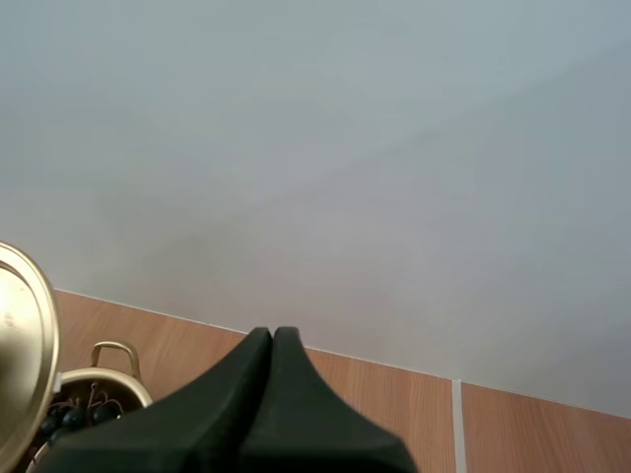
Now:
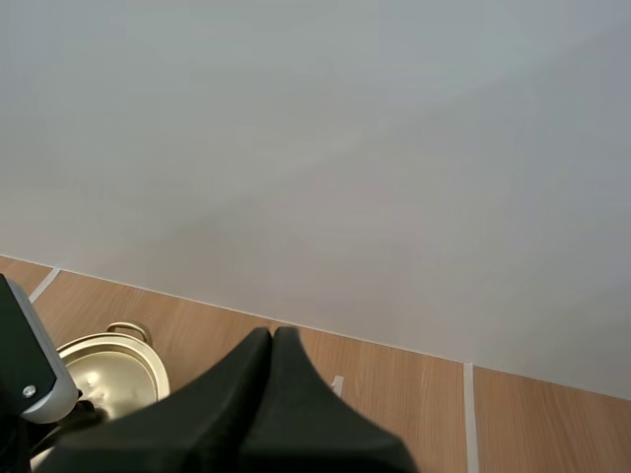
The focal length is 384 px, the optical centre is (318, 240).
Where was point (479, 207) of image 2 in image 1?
[463, 226]
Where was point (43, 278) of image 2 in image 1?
hidden
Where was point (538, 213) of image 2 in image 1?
[520, 232]
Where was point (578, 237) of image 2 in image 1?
[559, 255]
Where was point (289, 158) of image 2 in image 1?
[277, 177]
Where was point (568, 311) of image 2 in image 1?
[552, 327]
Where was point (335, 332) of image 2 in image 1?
[324, 349]
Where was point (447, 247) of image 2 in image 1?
[433, 265]
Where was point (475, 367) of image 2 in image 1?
[463, 383]
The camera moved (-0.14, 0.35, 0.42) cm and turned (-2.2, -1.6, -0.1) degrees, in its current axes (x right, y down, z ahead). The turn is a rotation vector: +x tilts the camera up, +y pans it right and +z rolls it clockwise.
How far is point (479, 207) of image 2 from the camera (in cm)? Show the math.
In image 1: (463, 226)
Lens distortion: small
Without the rotation = (463, 226) rotated by (2.2, 1.6, 0.1) degrees = (476, 211)
Disparity in y = 211 - 207 = 4 px, too small to triangulate
Estimated depth ≈ 33.5 cm
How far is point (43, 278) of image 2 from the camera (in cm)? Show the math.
In image 1: hidden, so can't triangulate
Estimated depth ≈ 56.7 cm
